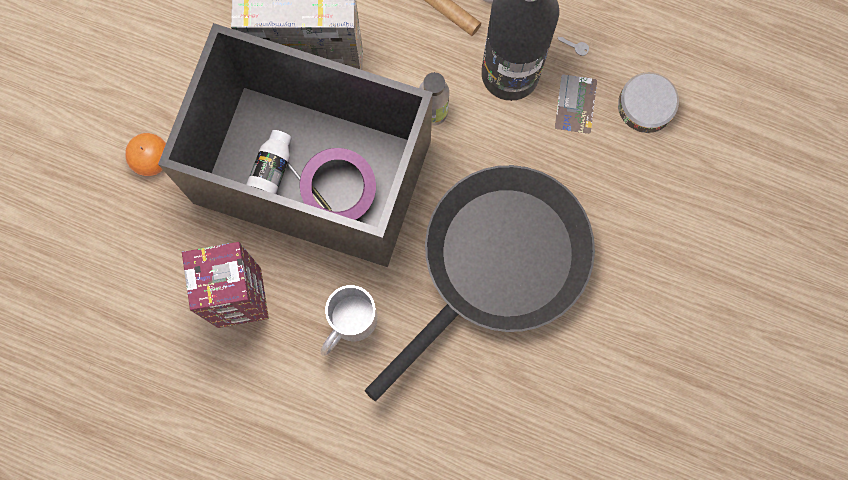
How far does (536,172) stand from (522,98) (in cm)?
13.4

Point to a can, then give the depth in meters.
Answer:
(648, 102), 1.588 meters

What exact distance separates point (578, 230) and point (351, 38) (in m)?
0.42

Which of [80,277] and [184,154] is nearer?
[184,154]

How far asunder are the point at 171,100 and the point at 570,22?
24.07 inches

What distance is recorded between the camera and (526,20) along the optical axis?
4.489ft

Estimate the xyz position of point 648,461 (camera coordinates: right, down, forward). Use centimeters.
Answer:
(31.4, 31.0, 152.2)

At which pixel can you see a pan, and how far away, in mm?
[502, 256], 1574 mm

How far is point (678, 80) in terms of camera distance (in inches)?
64.24

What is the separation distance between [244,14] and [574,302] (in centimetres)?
59.4

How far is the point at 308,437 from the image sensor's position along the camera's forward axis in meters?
1.53

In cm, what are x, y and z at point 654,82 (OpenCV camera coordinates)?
(33.8, -23.1, 159.4)

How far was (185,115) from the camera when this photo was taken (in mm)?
1388

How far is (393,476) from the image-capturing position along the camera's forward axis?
151.7cm

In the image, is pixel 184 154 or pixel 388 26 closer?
pixel 184 154

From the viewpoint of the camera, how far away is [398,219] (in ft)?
4.91

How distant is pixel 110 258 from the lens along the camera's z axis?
157.5cm

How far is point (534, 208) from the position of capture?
1.59 metres

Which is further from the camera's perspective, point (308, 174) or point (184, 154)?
point (308, 174)
